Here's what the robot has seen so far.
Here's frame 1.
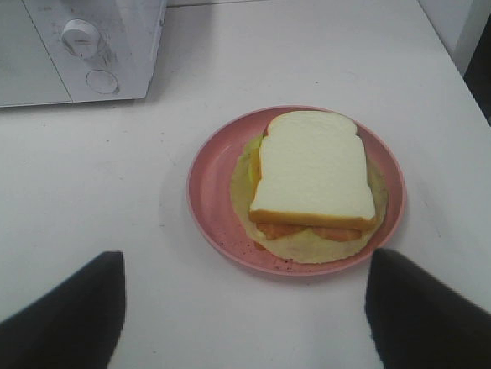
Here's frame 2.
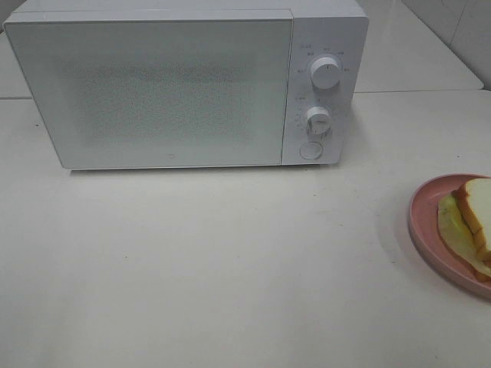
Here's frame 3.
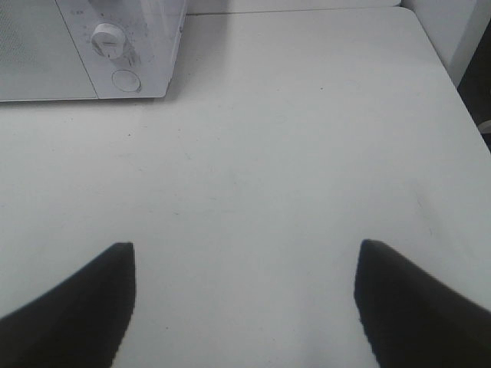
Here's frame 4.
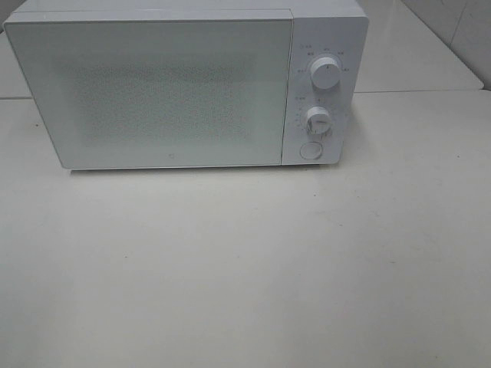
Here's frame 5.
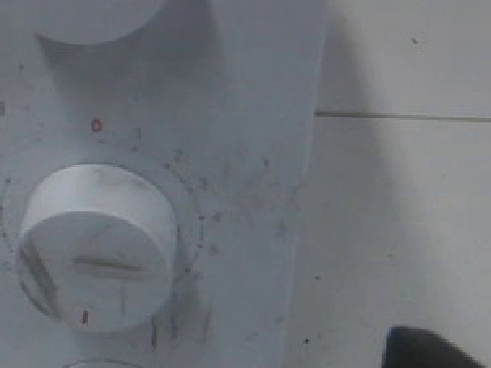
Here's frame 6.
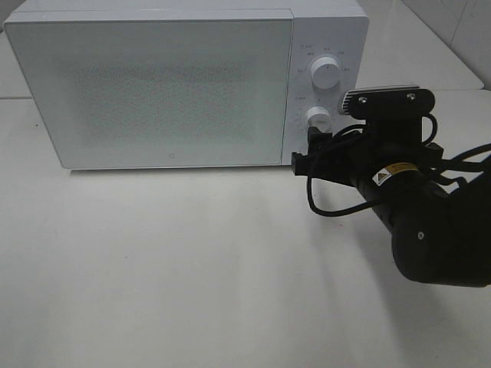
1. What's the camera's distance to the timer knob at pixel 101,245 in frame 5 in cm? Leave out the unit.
17.2
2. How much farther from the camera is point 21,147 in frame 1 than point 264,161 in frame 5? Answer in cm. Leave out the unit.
32.5
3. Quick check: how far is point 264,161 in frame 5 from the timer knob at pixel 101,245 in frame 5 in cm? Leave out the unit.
4.1
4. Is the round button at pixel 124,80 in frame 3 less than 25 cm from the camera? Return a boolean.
False
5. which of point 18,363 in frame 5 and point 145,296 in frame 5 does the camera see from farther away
point 18,363 in frame 5
